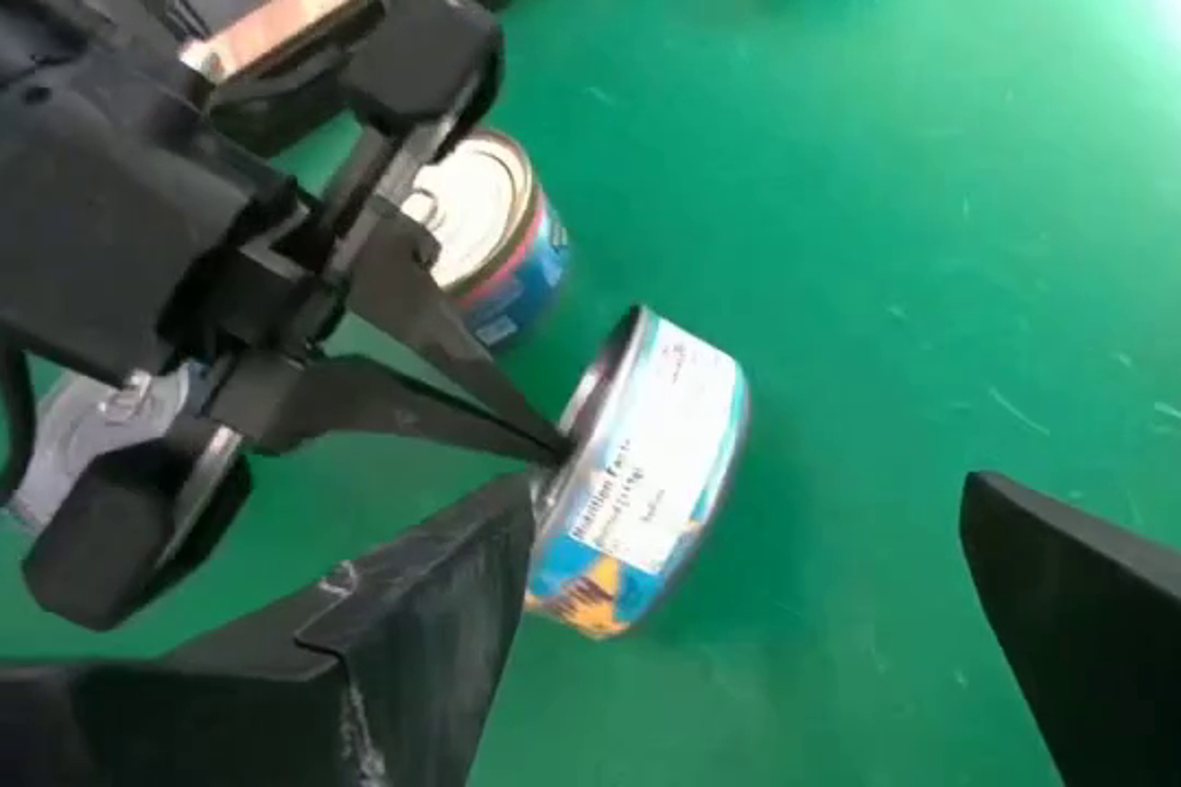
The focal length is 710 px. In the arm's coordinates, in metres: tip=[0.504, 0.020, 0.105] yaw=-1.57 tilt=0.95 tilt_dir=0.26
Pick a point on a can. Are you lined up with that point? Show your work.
Can: pixel (652, 423)
Where the gripper would land if it went straight down: (860, 645)
Gap right in the picture ≈ -0.038 m
Gap up in the picture ≈ 0.044 m
Picture right, in the arm's axes = (cos(yaw), sin(yaw)) = (cos(-1.57), sin(-1.57)) = (0.001, -1.000)
Picture up, in the arm's axes = (-sin(yaw), cos(yaw)) = (1.000, 0.001)
Move = gap right × picture right + gap up × picture up = -0.038 × (0.001, -1.000) + 0.044 × (1.000, 0.001) = (0.044, 0.038) m
Target = tip + move = (0.504, 0.020) + (0.044, 0.038) = (0.548, 0.058) m
Length of the move = √(0.044² + 0.038²) = 0.058 m
Lined up (within 0.02 m)? 0.058 ≥ 0.02, so no
